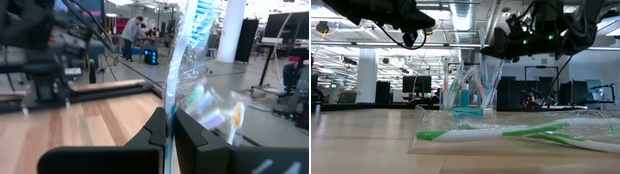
Prompt: How much greater is the camera distance to the point at [239, 13] than to the point at [83, 123], in m? No need to be exact.
Response: 4.8 m

Prompt: Is the separation between the point at [37, 34] and the camera under 0.3 m? Yes or no?
Response: Yes

Prompt: Is the point at [161, 53] less than 3 m from the camera? Yes or no?
Response: No

Prompt: How far into the scene is the point at [227, 73], counting from the camera, in m? No need to be exact.
Response: 4.7 m

Prompt: At what distance from the camera does the point at [129, 115] appear, in m? No need to be exact.
Response: 0.5 m

Prompt: Tell me the distance between the camera and the point at [299, 70]. Give it in m. No need to be exact.
Response: 2.7 m

Prompt: I want to know how far the point at [161, 53] is from the point at [299, 70]. Give it in m. No need to be exact.
Response: 3.8 m

